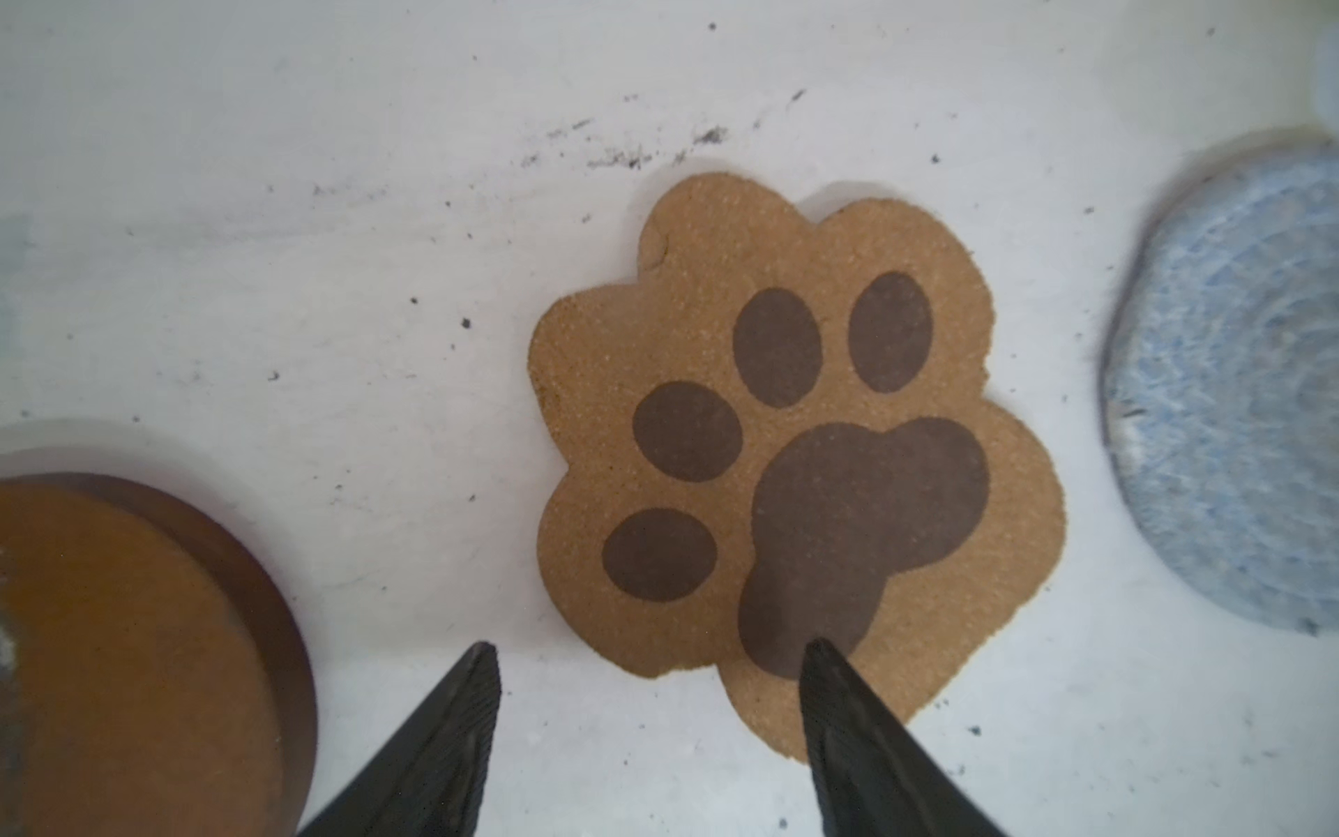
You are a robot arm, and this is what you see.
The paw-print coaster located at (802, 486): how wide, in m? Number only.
0.119
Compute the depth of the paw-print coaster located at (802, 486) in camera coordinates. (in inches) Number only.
4.2
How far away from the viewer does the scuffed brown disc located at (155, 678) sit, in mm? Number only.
97
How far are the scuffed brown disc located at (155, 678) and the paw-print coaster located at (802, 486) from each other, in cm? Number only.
14.1
